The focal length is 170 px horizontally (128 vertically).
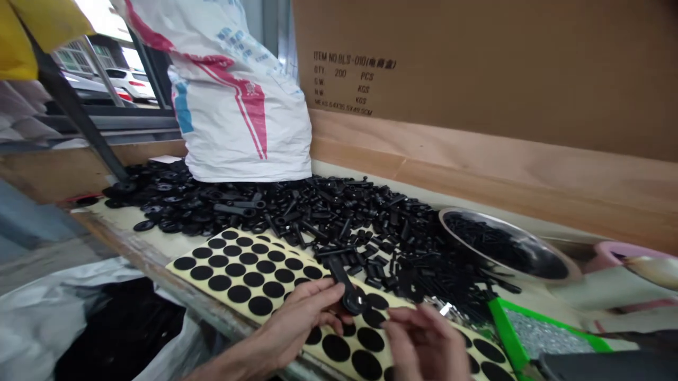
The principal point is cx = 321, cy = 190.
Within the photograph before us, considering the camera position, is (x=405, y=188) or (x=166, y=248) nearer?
(x=166, y=248)

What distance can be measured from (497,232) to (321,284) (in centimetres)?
60.6

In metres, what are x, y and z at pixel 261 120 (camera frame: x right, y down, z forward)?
(-0.152, -0.236, 0.422)

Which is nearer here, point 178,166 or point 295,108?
point 295,108

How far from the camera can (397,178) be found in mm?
592

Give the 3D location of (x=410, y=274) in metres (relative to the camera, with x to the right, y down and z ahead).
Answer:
(0.193, 0.241, 0.354)

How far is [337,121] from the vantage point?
1.850ft

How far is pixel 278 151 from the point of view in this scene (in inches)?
18.85

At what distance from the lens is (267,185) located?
0.57 metres

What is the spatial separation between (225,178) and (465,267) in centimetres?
67.0

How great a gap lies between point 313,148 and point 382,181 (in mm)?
325

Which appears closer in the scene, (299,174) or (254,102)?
(254,102)

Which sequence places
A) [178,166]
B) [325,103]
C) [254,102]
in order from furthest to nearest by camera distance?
[325,103]
[178,166]
[254,102]

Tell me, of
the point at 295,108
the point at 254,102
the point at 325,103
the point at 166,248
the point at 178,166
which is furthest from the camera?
the point at 325,103

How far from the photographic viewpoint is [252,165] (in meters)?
0.46

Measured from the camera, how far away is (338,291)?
0.23 meters

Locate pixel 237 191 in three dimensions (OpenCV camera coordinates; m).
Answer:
(-0.244, 0.004, 0.485)

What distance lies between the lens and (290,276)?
31.3 centimetres

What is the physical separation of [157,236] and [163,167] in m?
0.29

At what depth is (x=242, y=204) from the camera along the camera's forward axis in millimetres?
423

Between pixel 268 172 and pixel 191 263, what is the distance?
0.32m

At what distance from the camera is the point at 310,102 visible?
0.58m

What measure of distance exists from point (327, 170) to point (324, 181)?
0.444 ft
